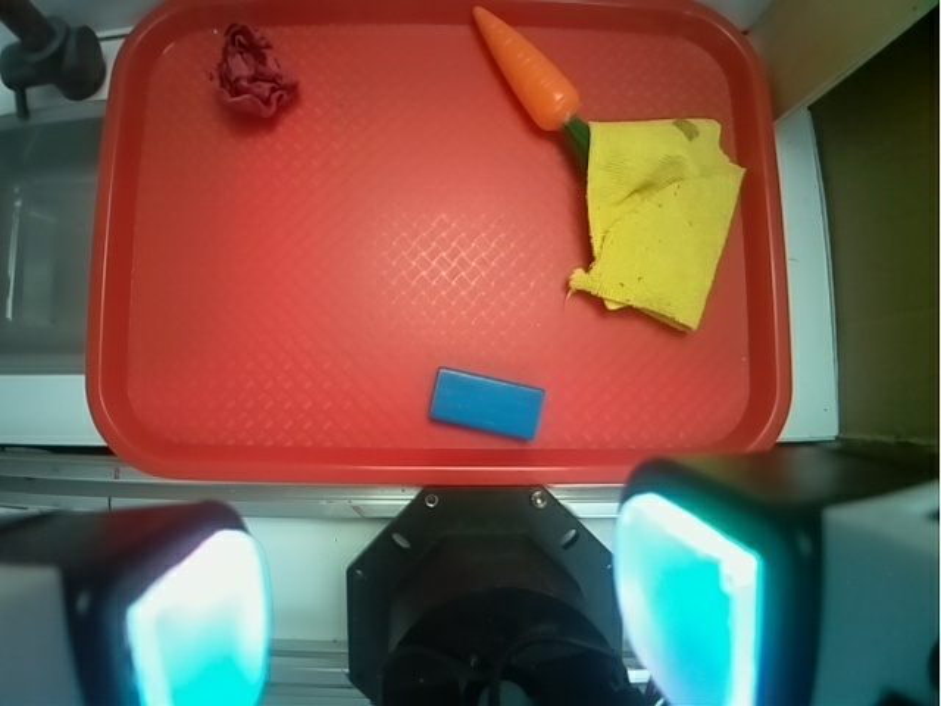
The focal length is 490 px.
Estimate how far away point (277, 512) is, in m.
0.279
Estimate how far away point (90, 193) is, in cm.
29.1
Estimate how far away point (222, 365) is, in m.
0.282
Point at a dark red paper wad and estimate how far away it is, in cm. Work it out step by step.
Pixel: (253, 69)
Edge pixels: (224, 38), (275, 113)
Size in pixels = sqrt((275 - 224)^2 + (113 - 38)^2) = 91 px
Real size: about 4.9 cm
Distance = focal length * real size / size in pixels = 490 * 4.9 / 91 = 26.4 cm
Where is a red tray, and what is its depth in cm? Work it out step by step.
Pixel: (294, 294)
Edge pixels: (94, 242), (782, 242)
Size in pixels = 782 - 94 = 688 px
Real size: about 41.9 cm
Distance = focal length * real size / size in pixels = 490 * 41.9 / 688 = 29.8 cm
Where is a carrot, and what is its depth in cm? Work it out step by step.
Pixel: (525, 66)
Edge pixels: (505, 78), (539, 50)
Size in pixels = sqrt((539 - 505)^2 + (78 - 50)^2) = 44 px
Real size: about 2.5 cm
Distance = focal length * real size / size in pixels = 490 * 2.5 / 44 = 27.8 cm
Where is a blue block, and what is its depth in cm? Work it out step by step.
Pixel: (487, 403)
Edge pixels: (434, 393), (540, 416)
Size in pixels = sqrt((540 - 434)^2 + (416 - 393)^2) = 108 px
Real size: about 6.2 cm
Distance = focal length * real size / size in pixels = 490 * 6.2 / 108 = 28.1 cm
